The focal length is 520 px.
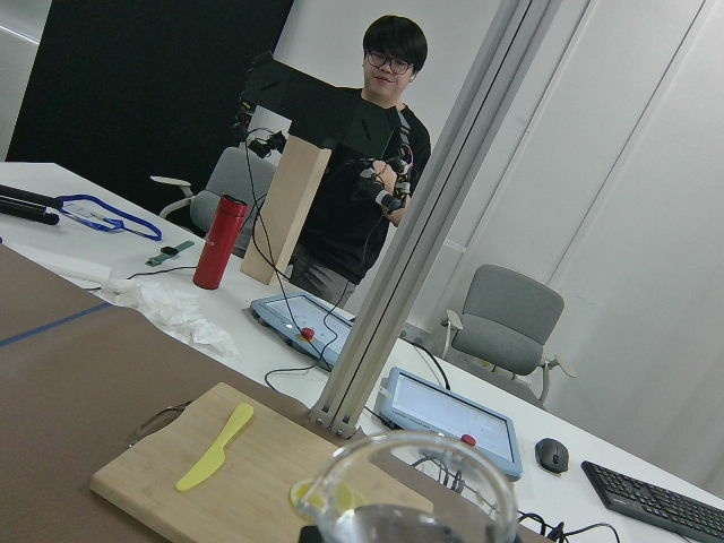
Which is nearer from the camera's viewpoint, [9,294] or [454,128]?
[454,128]

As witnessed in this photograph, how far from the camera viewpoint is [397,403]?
1.06 meters

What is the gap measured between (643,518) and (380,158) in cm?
97.5

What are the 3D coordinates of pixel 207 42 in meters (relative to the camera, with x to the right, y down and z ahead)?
(-0.742, -1.084, 2.491)

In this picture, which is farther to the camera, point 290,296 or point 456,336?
point 456,336

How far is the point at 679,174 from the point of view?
7.550 ft

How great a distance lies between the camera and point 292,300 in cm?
131.7

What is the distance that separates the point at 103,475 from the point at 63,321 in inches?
12.09

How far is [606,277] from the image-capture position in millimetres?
2460

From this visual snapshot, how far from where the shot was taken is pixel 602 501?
3.550 ft

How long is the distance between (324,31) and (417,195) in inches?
84.16

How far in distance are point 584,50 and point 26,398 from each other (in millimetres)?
2421

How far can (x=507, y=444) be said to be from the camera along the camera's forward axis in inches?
42.51

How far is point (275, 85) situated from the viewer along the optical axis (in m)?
1.31

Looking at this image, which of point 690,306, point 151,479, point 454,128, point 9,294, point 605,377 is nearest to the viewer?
point 151,479

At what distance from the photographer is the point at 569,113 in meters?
2.34

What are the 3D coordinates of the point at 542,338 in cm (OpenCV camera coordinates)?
(81.8, 31.6, 239.2)

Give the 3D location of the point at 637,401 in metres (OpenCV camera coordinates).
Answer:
(1.340, 0.642, 2.555)

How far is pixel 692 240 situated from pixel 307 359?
2043 millimetres

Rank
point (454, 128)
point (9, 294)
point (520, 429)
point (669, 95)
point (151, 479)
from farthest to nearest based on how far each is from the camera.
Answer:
point (669, 95) > point (520, 429) > point (9, 294) > point (454, 128) > point (151, 479)

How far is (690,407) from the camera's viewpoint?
2.50 m

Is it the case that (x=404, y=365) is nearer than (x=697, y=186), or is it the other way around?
(x=404, y=365)

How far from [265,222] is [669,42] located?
1.94m
